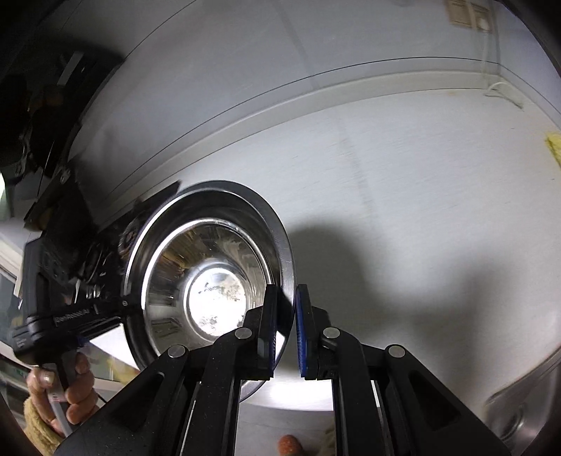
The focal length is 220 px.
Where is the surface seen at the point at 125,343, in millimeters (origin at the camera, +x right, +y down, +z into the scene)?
(-360, 253, 371)

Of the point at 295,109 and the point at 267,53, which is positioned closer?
the point at 267,53

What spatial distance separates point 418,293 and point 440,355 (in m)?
0.081

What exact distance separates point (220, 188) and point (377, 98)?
1.551 ft

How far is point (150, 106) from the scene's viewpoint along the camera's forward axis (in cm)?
43.0

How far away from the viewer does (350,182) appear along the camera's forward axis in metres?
0.322

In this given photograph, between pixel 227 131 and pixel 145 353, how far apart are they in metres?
0.527

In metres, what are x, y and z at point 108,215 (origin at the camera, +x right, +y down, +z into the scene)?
(-0.805, -0.098, 0.797)

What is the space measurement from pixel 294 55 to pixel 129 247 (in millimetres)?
623

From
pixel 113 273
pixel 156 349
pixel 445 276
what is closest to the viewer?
pixel 156 349

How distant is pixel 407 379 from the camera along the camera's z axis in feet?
0.161

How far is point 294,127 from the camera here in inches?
18.40

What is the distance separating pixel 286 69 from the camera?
0.378m

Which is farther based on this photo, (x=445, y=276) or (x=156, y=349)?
(x=445, y=276)

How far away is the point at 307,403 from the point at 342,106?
57.9 centimetres

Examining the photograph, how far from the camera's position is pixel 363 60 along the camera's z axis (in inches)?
13.29

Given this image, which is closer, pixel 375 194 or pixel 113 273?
pixel 375 194

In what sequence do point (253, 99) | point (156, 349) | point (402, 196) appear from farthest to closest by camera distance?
point (253, 99) > point (402, 196) > point (156, 349)

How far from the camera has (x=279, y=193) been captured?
376mm

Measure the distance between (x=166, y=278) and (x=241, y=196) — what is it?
0.385 ft

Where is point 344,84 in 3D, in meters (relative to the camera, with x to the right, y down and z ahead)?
(0.155, -0.354, 0.396)

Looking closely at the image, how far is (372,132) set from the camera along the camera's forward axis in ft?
1.175

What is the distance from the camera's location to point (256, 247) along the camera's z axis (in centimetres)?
16.7
